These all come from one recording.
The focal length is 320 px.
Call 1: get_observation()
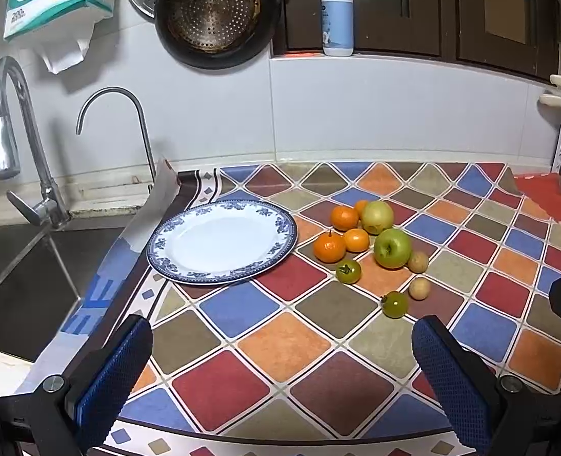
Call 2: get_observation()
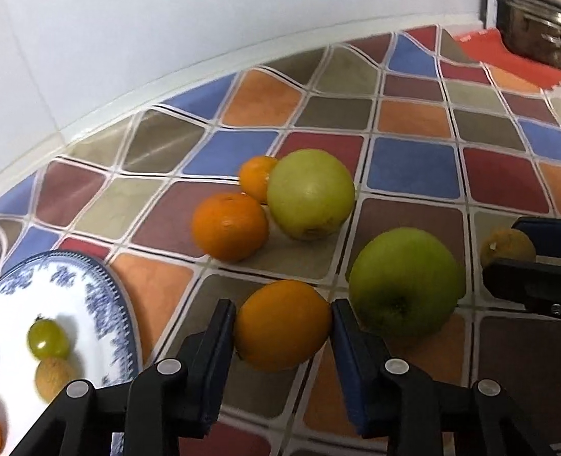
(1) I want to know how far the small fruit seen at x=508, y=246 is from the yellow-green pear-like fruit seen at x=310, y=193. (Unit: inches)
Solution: 3.9
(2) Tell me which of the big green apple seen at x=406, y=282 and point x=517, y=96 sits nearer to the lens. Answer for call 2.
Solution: big green apple seen at x=406, y=282
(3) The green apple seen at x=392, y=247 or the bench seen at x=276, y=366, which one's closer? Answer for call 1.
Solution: bench
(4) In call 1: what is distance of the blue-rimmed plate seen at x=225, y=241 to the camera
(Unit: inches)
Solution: 18.1
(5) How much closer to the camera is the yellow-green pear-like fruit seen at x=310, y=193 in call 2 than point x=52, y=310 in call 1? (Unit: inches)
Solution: 8.2
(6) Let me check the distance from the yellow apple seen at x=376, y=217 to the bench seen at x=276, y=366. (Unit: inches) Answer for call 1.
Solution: 10.0
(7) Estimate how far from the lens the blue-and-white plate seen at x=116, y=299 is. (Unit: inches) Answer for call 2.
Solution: 6.3
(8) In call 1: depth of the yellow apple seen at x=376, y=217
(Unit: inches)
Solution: 16.9
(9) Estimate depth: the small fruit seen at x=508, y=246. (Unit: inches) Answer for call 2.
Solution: 4.3
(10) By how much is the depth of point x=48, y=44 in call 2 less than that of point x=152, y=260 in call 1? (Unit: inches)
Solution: 8.4
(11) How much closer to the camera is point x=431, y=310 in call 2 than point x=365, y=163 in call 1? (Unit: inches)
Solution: 18.9
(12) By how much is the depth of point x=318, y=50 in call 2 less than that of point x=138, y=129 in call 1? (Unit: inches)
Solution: 10.8
